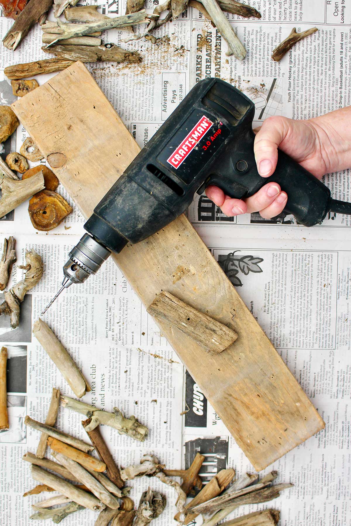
Query: From the camera, how far is the pale driftwood stick at pixel (103, 24)? [m]
Result: ~0.437 m
Query: If you measured straight from the weathered wood piece at pixel (154, 268) to the pale driftwood stick at pixel (103, 24) with a ruler, what would you get? [m]
Result: ~0.275 m
Query: How long is the pale driftwood stick at pixel (103, 24) in reality? [m]
Result: ~0.113 m
Query: Width of the small driftwood chunk at pixel (94, 53) please. [m]
Result: ~0.018 m
Query: Width of the weathered wood piece at pixel (154, 268) please. [m]
Result: ~0.087 m
Query: Which of these two is the bigger thing: the weathered wood piece at pixel (154, 268), the small driftwood chunk at pixel (94, 53)?
Result: The weathered wood piece
